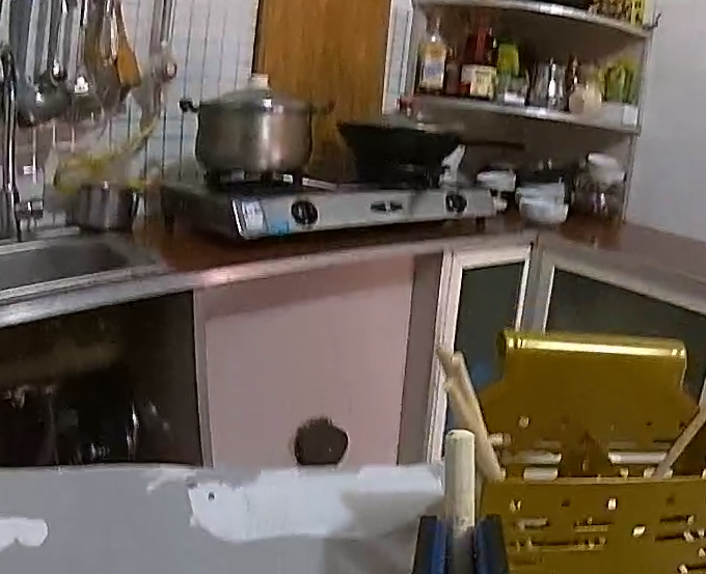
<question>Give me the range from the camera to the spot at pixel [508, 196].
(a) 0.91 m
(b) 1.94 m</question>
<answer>(b)</answer>
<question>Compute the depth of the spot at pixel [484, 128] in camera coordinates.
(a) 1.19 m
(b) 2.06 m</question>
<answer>(b)</answer>
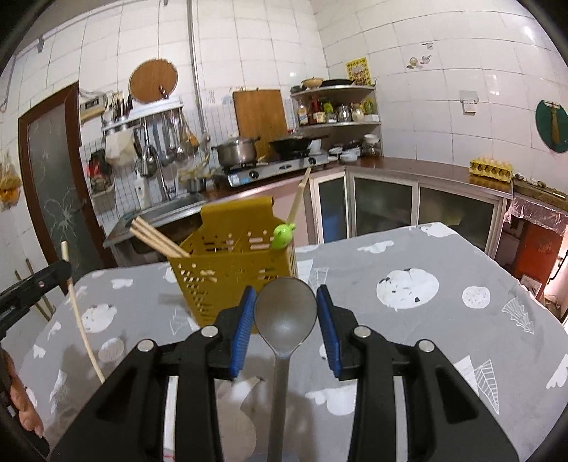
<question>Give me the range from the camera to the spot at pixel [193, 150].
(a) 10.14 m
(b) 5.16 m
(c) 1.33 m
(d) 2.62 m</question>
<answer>(c)</answer>
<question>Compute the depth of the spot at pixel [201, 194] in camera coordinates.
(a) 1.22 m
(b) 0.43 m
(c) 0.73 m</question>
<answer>(a)</answer>
